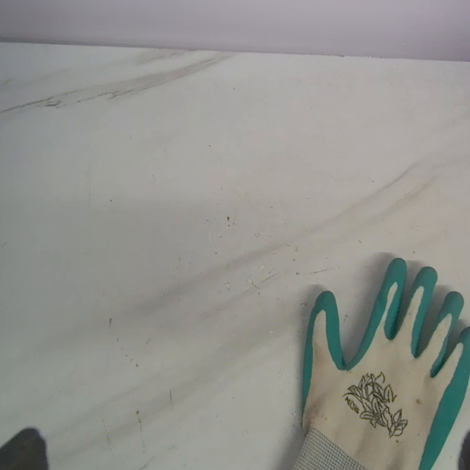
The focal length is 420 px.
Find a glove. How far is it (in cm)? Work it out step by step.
Location: (384, 401)
Opposite edges: (303, 409), (442, 446)
Size in pixels = sqrt((442 - 303)^2 + (446 - 409)^2) = 144 px
True size: about 10.0 cm
Depth = focal length * true size / size in pixels = 420 * 10.0 / 144 = 29.2 cm
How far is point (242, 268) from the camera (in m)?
0.357
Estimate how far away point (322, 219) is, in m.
0.389
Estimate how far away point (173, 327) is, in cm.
32.7
